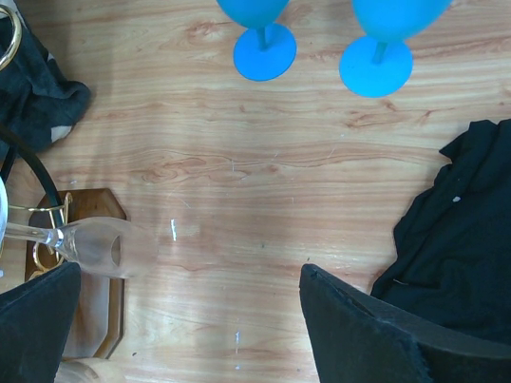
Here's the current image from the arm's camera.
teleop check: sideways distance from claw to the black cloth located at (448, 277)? Right by 0.228 metres.
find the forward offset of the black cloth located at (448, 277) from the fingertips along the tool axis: About 0.097 metres.
